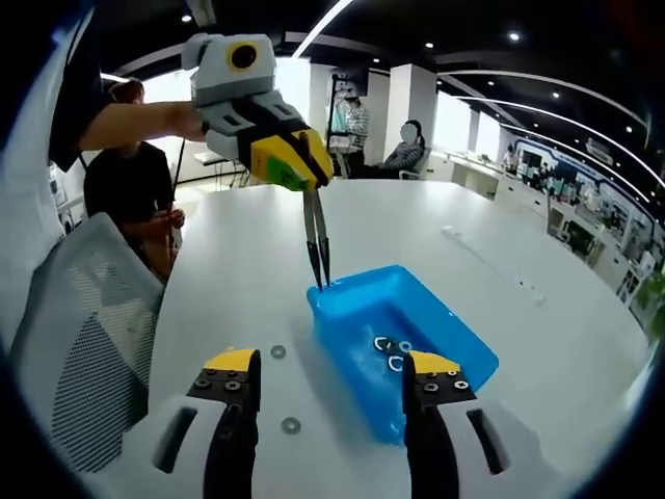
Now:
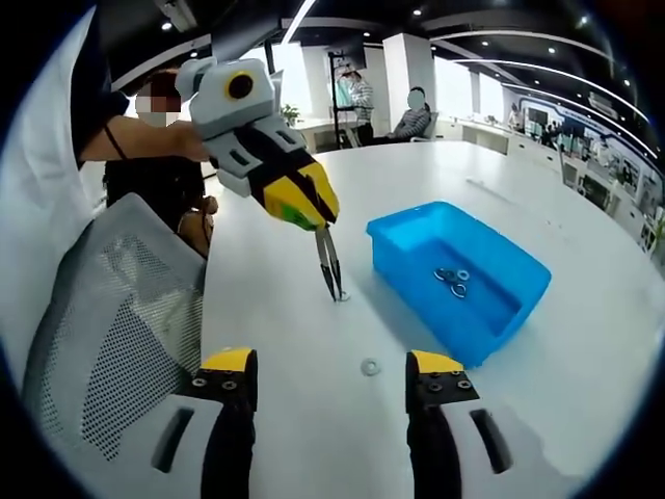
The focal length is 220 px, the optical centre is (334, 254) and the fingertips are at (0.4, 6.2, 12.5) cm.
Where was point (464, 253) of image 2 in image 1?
[414, 320]
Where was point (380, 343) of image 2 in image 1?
[304, 405]
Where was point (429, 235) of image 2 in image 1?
[379, 299]
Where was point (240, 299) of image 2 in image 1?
[188, 336]
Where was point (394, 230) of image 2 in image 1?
[338, 297]
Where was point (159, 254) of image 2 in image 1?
[122, 275]
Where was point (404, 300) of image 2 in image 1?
[334, 368]
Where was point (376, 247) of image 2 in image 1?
[315, 314]
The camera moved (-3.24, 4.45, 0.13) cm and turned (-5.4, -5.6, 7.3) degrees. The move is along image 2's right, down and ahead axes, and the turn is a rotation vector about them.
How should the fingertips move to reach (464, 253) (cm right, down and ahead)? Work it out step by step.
In image 1: (414, 320)
Lens distortion: too large to triangulate
Depth by eye ≈ 23.2 cm
Right of the camera ≈ 15.7 cm
Down from the camera ≈ -0.1 cm
From the fingertips = (right, down, depth) − fingertips = (15.7, -0.1, 23.2) − (0.4, 6.2, 12.5) = (15.3, -6.3, 10.7) cm
Would the fingertips close on that exact spot? no
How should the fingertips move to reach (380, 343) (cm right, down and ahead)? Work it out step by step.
In image 1: (304, 405)
Lens distortion: too large to triangulate
Depth by eye ≈ 16.9 cm
Right of the camera ≈ 3.8 cm
Down from the camera ≈ 7.4 cm
From the fingertips = (right, down, depth) − fingertips = (3.8, 7.4, 16.9) − (0.4, 6.2, 12.5) = (3.4, 1.2, 4.4) cm
Would the fingertips close on that exact spot? no
